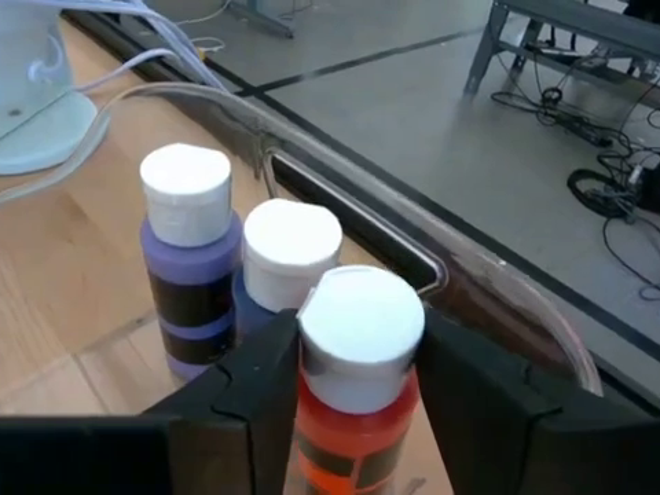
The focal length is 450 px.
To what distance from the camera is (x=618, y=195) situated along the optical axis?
68.83 inches

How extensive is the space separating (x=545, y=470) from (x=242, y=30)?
287.1 cm

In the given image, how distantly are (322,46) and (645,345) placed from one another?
2124 mm

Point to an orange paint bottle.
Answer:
(359, 343)

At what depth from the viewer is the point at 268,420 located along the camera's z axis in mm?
69

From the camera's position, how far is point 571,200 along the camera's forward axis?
174.0 centimetres

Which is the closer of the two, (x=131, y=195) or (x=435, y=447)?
(x=435, y=447)

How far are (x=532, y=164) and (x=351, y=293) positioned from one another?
2.002m

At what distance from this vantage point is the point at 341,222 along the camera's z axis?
0.277 metres

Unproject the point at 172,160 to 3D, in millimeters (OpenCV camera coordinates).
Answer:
(-46, -26, 130)

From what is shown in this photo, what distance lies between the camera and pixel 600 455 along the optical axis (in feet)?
0.156

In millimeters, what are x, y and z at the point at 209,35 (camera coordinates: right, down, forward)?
(-675, -1188, 2483)

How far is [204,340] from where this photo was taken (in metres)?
0.160

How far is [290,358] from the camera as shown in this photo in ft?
0.282

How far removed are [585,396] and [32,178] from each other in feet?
1.034

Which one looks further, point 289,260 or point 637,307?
point 637,307

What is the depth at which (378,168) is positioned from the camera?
67.65 inches

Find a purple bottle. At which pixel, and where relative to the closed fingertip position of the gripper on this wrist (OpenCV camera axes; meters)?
(189, 261), offset (-0.048, -0.015, 0.022)

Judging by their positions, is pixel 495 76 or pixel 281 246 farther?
pixel 495 76
